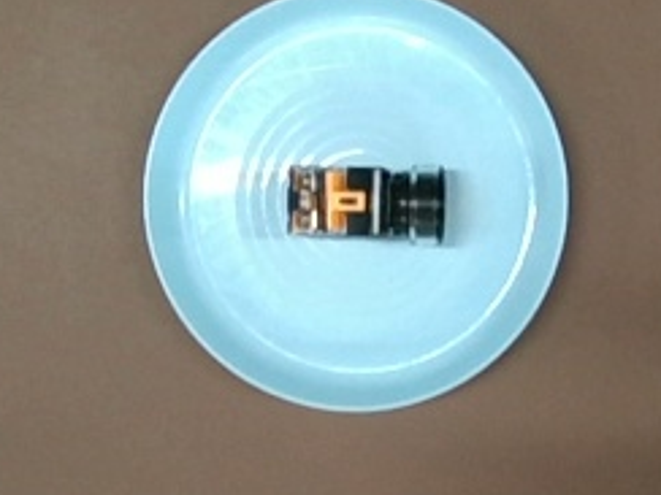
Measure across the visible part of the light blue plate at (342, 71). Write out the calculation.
Actual size: about 18.6 cm
Edges: (144, 197), (567, 197)
Size in the image = 567 - 144 = 423 px
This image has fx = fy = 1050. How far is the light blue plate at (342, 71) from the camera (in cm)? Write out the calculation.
Distance from the camera = focal length * actual size / size in the image = 1050 * 18.6 / 423 = 46.2 cm
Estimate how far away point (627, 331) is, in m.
0.475
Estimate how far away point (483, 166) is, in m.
0.466
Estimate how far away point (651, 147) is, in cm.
46.9
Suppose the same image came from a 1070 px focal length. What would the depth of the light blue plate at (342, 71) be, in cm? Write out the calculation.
Distance from the camera = focal length * actual size / size in the image = 1070 * 18.6 / 423 = 47.0 cm
